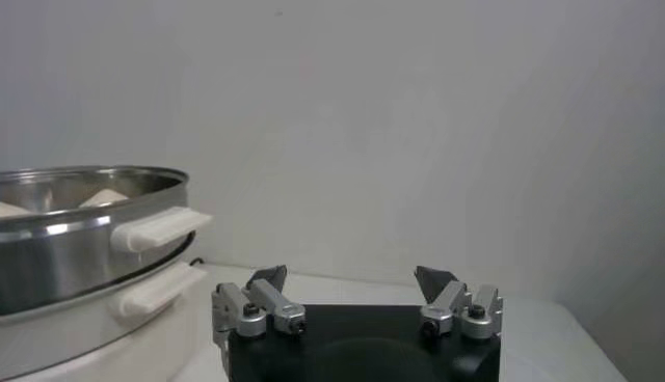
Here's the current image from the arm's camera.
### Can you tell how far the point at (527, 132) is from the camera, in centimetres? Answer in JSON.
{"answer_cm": 52}

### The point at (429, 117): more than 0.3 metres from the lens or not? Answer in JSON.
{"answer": true}

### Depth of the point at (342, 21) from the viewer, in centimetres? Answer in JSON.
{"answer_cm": 55}

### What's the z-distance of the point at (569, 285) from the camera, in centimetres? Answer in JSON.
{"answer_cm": 55}

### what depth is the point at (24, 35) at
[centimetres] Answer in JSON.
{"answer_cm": 70}

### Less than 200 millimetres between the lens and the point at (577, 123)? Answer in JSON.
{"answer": false}

